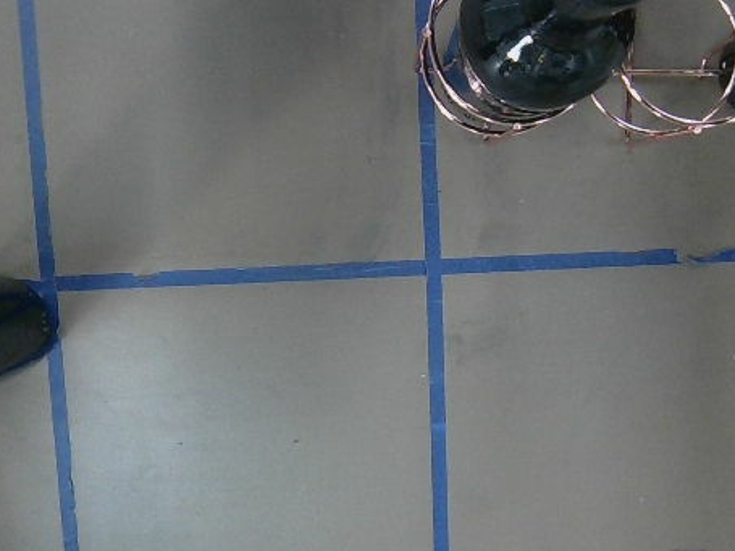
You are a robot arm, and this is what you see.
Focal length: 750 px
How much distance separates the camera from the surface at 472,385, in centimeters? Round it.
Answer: approximately 48 centimeters
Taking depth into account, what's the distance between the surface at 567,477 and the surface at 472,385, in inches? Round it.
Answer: approximately 3 inches
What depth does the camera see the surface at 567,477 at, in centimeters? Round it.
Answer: approximately 48 centimeters
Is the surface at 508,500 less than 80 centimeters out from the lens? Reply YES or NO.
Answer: YES
